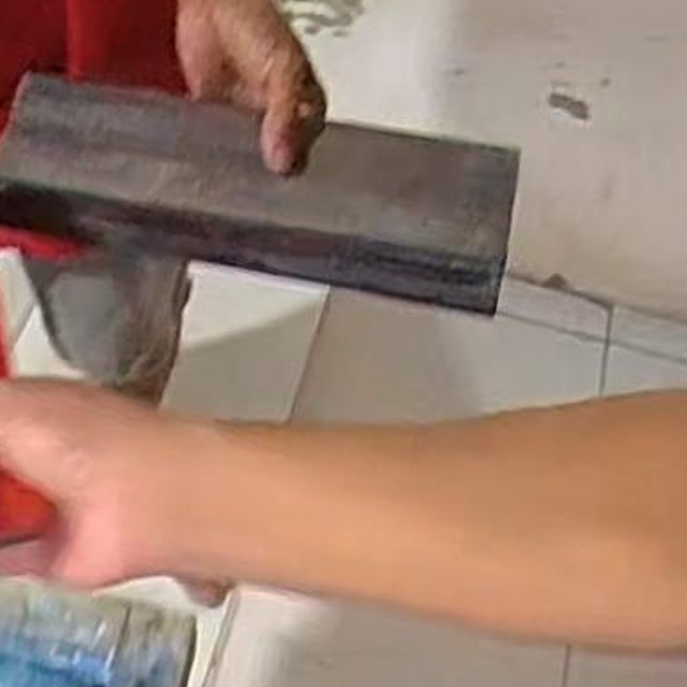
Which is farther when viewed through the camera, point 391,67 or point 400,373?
point 400,373

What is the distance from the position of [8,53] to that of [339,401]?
112.2 centimetres

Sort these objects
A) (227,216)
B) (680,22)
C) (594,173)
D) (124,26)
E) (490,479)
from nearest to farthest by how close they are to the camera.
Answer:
(490,479) < (227,216) < (124,26) < (680,22) < (594,173)

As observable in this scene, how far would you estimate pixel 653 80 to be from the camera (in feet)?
5.351

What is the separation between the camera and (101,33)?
2.589 ft

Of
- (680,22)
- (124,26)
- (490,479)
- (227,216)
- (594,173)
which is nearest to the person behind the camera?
(490,479)

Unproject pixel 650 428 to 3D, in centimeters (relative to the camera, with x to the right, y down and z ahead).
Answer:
(10.9, 2.9, 44.9)

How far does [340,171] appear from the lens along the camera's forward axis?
2.300 feet

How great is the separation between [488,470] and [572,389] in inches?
59.21

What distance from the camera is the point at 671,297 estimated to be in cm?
191.5

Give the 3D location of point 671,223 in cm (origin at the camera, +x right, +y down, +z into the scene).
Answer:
(48.7, -18.0, 183.0)

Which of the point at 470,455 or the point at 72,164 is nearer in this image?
the point at 470,455

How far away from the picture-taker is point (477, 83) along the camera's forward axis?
1.647 metres

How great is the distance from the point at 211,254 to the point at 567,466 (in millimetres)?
313

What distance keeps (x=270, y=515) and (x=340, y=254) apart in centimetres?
24.8

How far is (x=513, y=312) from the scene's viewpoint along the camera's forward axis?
1.906 meters

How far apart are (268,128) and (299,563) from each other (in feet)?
1.014

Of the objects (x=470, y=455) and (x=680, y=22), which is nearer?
(x=470, y=455)

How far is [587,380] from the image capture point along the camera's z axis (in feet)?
6.280

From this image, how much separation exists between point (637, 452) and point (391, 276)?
0.263 metres

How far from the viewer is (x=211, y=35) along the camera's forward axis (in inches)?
28.85

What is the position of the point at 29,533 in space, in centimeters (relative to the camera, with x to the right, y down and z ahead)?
(-12.1, 7.3, 47.4)

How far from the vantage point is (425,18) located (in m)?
1.574
